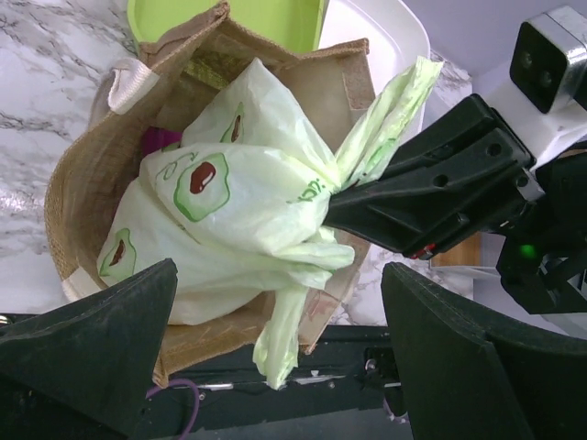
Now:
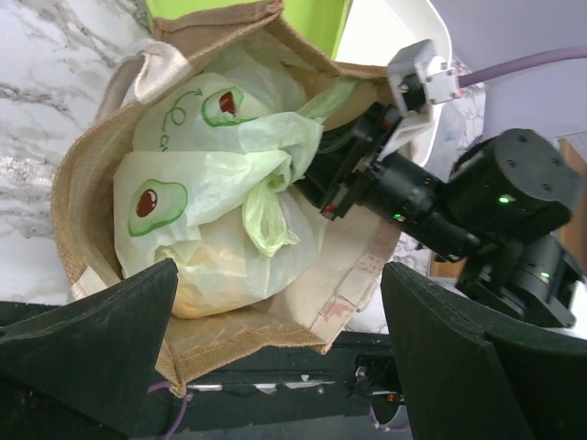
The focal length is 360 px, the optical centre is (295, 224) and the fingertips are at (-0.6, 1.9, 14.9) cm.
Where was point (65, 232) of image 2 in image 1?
[59, 235]
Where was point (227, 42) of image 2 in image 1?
[185, 48]
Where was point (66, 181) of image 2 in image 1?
[59, 189]
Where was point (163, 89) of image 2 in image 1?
[135, 98]
